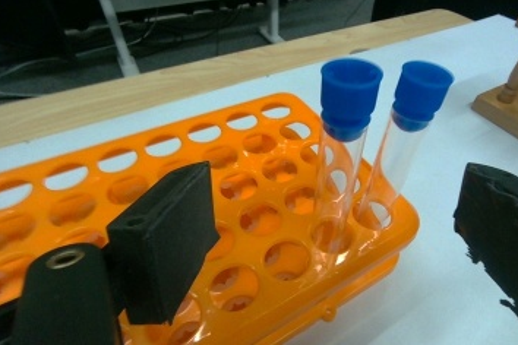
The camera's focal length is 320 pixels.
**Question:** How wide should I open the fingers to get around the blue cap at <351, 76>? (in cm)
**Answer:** 1.4 centimeters

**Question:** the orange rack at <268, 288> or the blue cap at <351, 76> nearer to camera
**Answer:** the blue cap

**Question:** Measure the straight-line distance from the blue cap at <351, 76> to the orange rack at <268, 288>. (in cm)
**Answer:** 8.1 centimeters

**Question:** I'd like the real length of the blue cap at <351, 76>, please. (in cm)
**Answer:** 2.2 centimeters

